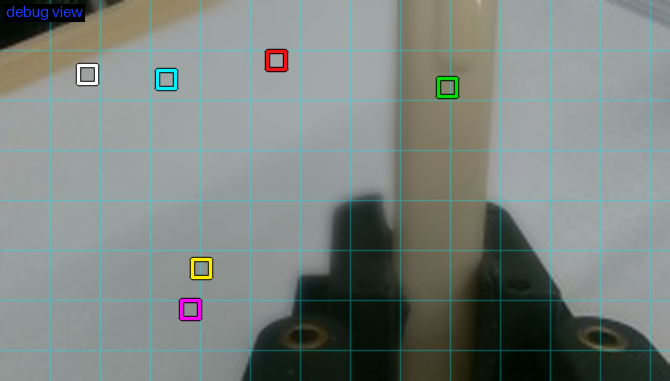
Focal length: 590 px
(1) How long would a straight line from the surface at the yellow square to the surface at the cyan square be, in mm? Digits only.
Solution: 135
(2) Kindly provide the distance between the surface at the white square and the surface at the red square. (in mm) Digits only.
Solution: 107
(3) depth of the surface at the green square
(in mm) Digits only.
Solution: 77
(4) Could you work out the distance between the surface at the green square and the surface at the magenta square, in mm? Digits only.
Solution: 168
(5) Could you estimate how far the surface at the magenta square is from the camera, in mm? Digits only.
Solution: 219
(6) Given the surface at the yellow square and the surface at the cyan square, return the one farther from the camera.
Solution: surface at the cyan square
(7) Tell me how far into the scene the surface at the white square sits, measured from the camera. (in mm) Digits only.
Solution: 336
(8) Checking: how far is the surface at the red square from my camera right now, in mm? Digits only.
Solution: 324
